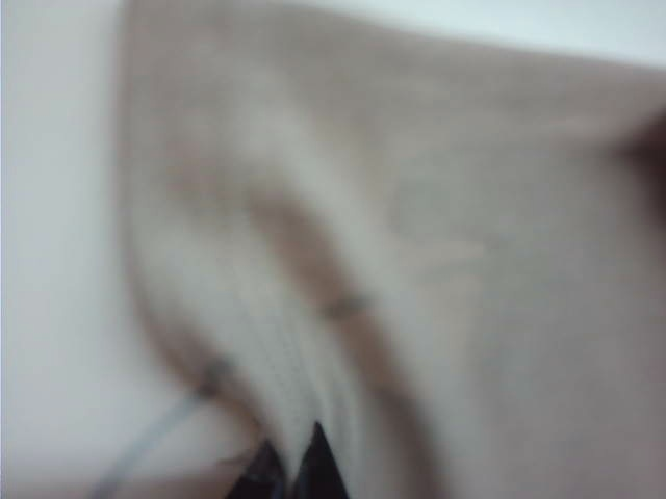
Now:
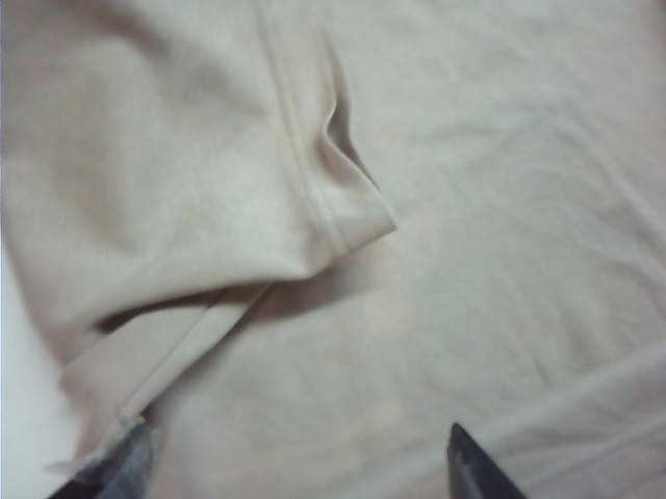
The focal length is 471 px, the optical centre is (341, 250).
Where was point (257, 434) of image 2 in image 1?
out of view
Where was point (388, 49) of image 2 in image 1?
out of view
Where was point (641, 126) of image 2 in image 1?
out of view
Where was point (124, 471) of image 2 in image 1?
on the gripper
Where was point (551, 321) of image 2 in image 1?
out of view
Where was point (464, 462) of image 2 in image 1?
on the gripper
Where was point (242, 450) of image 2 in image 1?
out of view
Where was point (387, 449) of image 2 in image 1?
out of view
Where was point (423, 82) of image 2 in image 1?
out of view
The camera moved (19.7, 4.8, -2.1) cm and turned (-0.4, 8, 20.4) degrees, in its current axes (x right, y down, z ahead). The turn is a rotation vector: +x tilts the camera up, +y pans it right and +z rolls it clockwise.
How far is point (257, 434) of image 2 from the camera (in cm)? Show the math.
In image 1: out of view, so can't triangulate
Depth ≈ 18.3 cm
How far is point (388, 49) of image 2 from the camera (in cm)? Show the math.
In image 1: out of view, so can't triangulate
Depth ≈ 22.5 cm
